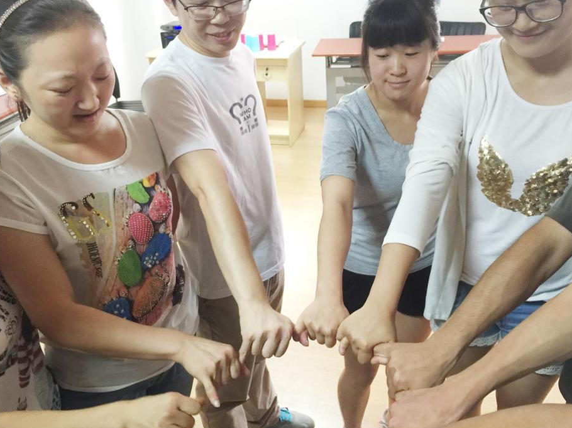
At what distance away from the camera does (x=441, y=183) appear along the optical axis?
42.7 inches

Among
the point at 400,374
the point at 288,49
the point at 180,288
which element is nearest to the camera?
the point at 400,374

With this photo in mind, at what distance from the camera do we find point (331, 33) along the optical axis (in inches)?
202

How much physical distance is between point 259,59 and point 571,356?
12.5ft

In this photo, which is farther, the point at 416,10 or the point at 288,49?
the point at 288,49

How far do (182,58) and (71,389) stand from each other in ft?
2.66

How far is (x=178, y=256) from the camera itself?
1.25m

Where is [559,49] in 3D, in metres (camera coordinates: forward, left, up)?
(0.98, -0.53, 0.32)

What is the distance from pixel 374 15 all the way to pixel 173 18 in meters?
4.50

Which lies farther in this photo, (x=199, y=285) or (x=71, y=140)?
(x=199, y=285)

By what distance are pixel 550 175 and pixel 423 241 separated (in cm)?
29

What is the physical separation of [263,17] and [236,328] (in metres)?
4.35

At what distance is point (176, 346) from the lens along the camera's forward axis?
3.36 feet

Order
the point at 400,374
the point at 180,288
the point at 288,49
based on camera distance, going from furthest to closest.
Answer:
the point at 288,49
the point at 180,288
the point at 400,374

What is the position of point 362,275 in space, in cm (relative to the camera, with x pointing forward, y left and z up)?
(145, -22, -17)

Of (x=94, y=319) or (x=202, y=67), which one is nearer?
(x=94, y=319)

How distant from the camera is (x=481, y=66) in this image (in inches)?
42.4

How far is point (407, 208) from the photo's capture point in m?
1.09

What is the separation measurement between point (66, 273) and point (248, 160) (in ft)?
1.79

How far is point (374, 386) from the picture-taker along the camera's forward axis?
2090 mm

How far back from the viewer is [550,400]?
6.48ft

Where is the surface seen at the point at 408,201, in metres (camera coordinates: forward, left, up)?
(1.09, -0.26, 0.03)

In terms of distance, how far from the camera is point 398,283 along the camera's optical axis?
1.06m
